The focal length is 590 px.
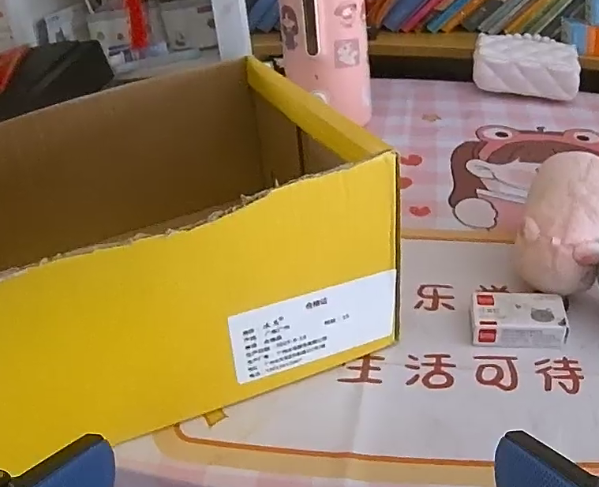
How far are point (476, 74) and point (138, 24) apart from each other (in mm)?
448

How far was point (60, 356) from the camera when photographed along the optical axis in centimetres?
24.2

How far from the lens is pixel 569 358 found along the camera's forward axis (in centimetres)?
29.5

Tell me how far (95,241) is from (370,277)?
0.255m

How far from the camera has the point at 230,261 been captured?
0.251 metres

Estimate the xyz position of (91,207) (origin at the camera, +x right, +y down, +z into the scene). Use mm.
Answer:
(-159, -29, 433)

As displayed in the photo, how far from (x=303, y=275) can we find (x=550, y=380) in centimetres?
14.3

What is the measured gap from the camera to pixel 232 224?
0.795ft

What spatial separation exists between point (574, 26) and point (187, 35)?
1.923 ft

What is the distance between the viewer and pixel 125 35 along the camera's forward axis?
36.41 inches

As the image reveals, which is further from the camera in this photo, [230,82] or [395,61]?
[395,61]

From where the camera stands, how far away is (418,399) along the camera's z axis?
0.935ft

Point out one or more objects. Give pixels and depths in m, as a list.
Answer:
- yellow carton [146,256]: 0.235 m

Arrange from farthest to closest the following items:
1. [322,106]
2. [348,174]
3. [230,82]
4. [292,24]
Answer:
[292,24] > [230,82] > [322,106] > [348,174]

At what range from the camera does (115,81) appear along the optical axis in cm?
84.9

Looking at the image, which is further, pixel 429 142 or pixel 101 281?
pixel 429 142

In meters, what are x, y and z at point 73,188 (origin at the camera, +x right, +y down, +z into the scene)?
(-0.170, -0.044, 0.419)

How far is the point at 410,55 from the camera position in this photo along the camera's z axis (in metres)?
0.715
